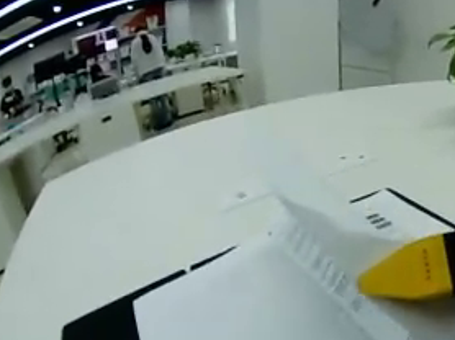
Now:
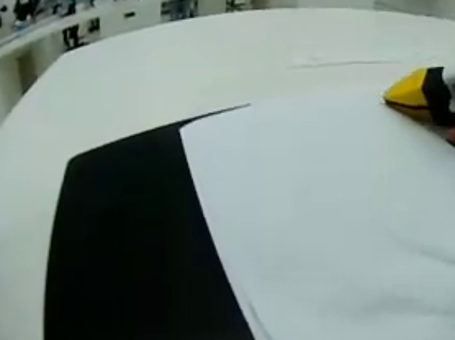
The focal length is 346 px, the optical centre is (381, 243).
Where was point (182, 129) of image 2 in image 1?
[135, 303]
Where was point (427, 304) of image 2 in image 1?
out of view
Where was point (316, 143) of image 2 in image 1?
[224, 312]
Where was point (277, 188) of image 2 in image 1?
out of view
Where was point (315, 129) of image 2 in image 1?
[224, 297]
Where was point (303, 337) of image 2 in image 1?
out of view
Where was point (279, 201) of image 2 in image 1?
out of view
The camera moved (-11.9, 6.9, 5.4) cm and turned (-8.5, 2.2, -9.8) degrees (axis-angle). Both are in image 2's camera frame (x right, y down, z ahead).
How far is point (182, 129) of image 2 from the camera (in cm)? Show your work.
Match in image 1: (135, 303)
Lens distortion: too large to triangulate
Depth by eye ≈ 24.4 cm
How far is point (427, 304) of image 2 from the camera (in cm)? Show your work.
Match in image 1: out of view, so can't triangulate
Depth by eye ≈ 15.7 cm
